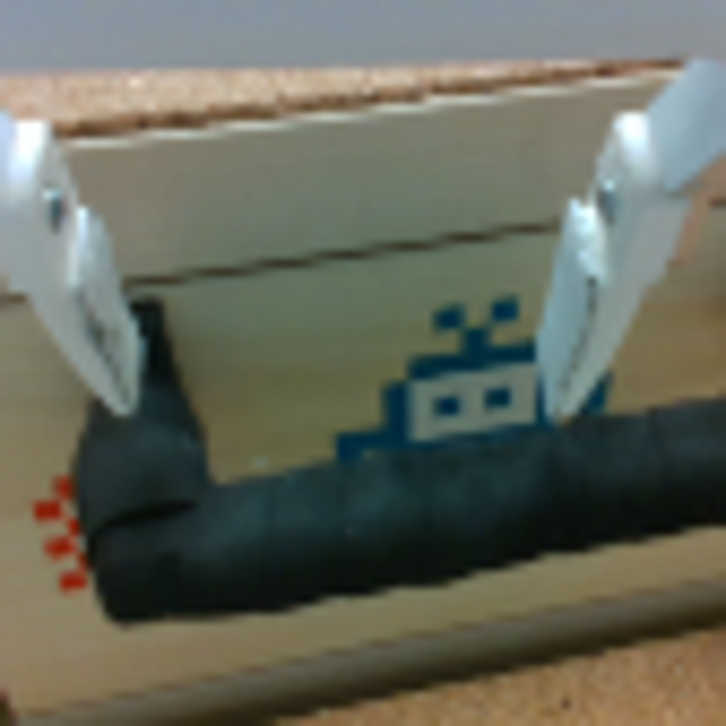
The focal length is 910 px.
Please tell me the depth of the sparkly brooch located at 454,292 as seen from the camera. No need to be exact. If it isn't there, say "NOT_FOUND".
NOT_FOUND

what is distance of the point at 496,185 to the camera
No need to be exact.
237mm

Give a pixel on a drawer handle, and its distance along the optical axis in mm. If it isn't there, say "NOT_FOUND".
367,488, 197mm

